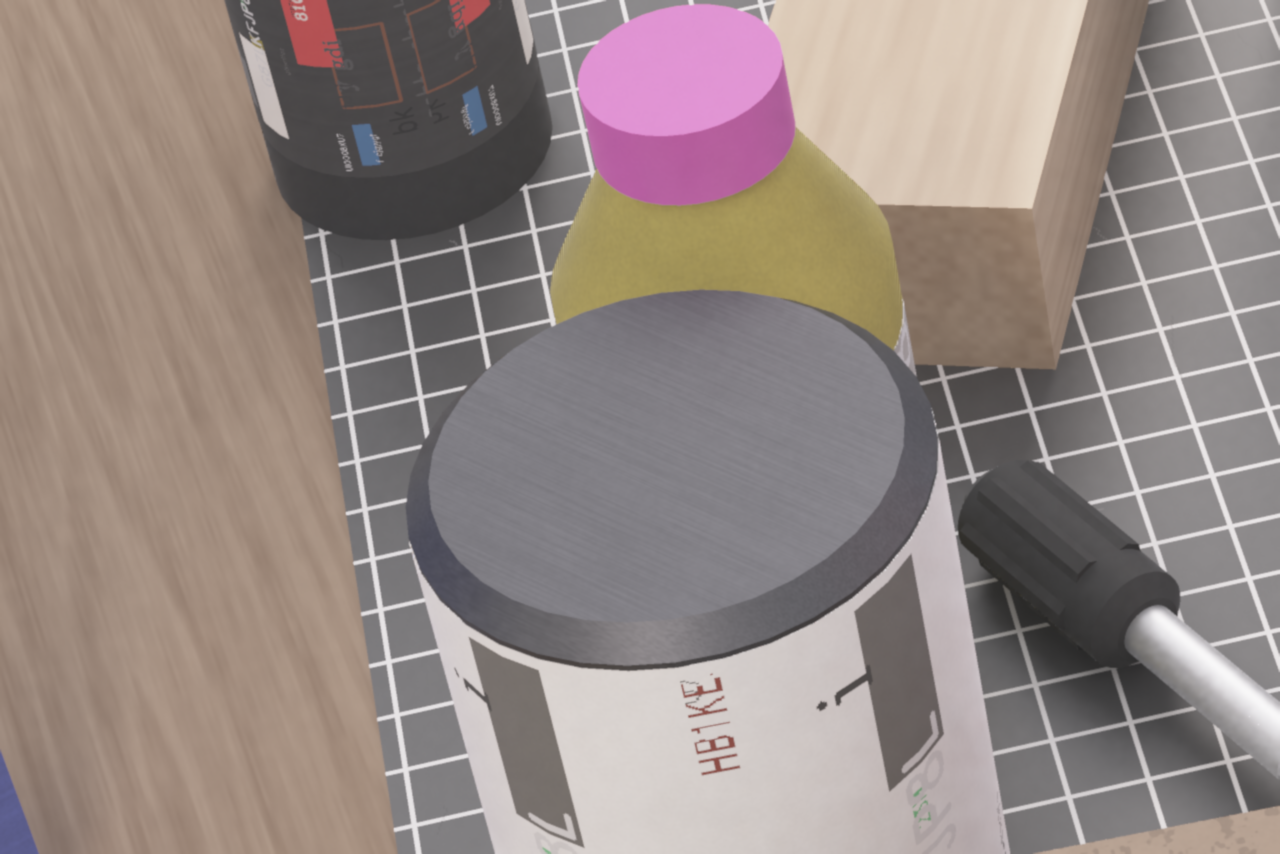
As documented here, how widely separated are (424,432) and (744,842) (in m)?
0.194

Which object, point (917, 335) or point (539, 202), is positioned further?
point (539, 202)

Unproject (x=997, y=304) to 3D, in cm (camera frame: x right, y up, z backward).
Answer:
(6.0, 2.1, -81.9)

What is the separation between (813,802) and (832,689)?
0.019m

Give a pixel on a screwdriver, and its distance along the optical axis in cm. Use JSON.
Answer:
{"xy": [1107, 596], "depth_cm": 76.0}

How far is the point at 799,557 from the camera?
64.4 centimetres

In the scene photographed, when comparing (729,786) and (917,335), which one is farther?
(917,335)

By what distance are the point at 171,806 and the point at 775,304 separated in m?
0.161

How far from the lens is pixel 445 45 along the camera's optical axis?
0.857 meters

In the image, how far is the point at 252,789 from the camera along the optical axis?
0.786 metres

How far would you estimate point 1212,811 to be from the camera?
74.7cm

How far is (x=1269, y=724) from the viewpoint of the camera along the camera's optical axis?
29.09 inches

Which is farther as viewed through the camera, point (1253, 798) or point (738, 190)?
point (1253, 798)

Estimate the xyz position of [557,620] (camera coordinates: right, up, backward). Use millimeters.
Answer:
(-11, -26, -643)

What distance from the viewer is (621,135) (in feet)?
2.276

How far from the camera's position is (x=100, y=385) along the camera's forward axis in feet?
2.843

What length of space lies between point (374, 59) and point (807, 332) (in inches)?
7.76

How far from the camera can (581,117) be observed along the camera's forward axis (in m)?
0.899
